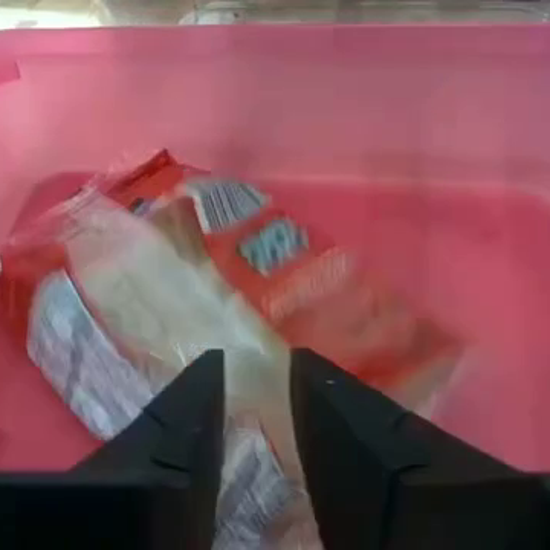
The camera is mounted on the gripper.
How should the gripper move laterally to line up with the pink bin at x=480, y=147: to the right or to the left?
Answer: Right.
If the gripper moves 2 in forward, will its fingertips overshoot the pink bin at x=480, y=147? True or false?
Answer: False.
